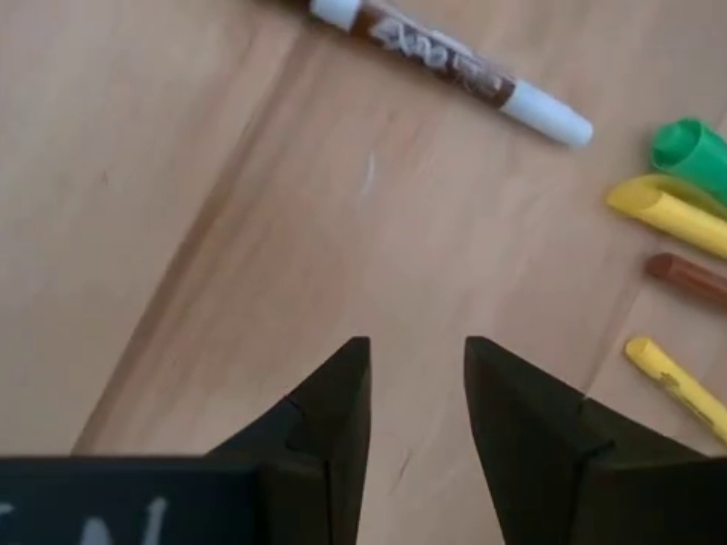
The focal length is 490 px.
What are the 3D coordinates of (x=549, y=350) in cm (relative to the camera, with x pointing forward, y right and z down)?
(16.1, 6.2, 2.6)

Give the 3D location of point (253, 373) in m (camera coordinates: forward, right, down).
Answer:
(0.136, -0.030, 0.028)

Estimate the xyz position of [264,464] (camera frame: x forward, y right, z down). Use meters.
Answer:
(0.036, -0.007, 0.014)

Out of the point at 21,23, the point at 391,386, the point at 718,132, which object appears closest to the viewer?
the point at 21,23

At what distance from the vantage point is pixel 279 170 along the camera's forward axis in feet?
0.435

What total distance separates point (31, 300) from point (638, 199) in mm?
176

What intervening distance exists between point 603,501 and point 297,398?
0.043 metres

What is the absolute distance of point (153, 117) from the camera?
0.123 meters

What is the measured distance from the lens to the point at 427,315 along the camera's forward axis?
0.148 m

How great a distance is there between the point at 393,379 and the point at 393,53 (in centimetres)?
9.4

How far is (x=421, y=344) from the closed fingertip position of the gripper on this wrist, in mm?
40

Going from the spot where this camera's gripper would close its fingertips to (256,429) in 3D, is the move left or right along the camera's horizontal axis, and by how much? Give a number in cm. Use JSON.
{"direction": "left", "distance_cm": 2.7}

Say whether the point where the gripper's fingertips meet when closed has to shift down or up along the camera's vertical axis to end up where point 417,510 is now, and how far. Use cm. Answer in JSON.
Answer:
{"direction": "down", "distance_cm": 5.6}

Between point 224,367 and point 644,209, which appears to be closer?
point 224,367

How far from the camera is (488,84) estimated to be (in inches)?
5.42

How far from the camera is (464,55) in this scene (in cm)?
13.4

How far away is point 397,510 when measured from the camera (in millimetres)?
152

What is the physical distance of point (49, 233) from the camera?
0.393 feet

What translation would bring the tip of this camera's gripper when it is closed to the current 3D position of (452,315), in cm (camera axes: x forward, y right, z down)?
(4.1, 1.4, -0.7)

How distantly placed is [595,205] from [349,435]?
0.418 ft

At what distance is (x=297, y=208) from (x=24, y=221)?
0.065m

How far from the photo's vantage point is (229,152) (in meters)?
0.129

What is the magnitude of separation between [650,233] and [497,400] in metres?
0.118

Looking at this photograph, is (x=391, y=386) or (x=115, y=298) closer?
(x=115, y=298)

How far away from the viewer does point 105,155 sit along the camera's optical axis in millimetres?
121

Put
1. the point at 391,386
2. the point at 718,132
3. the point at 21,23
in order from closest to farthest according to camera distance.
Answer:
1. the point at 21,23
2. the point at 391,386
3. the point at 718,132

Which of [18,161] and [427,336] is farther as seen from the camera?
[427,336]
